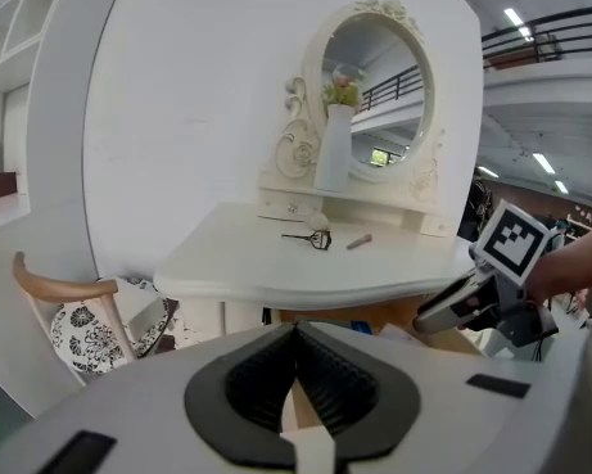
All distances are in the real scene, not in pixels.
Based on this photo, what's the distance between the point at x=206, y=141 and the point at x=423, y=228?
77.7 cm

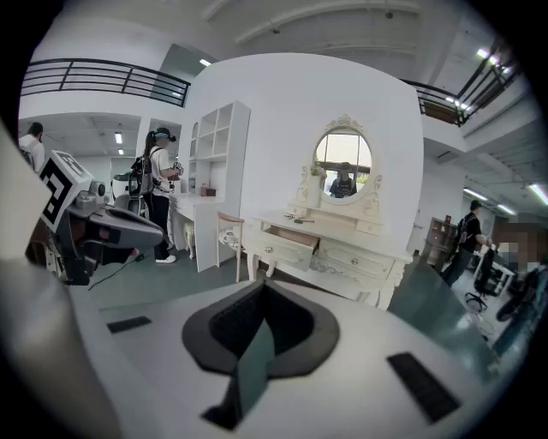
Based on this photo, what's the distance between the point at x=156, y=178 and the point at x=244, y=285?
168.4 cm

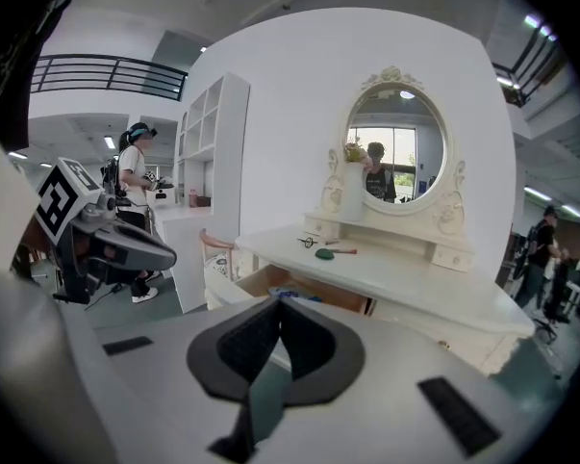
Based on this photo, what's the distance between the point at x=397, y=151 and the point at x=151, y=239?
85.3 cm

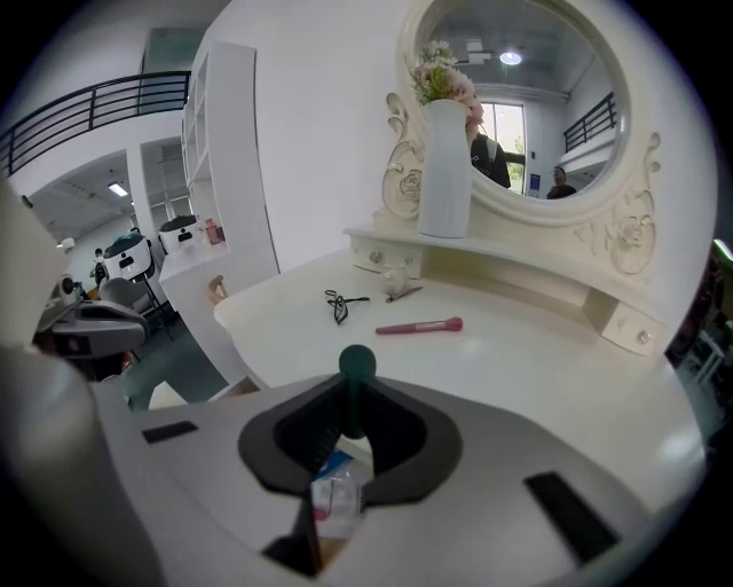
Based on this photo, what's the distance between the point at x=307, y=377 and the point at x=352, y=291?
17.9 cm

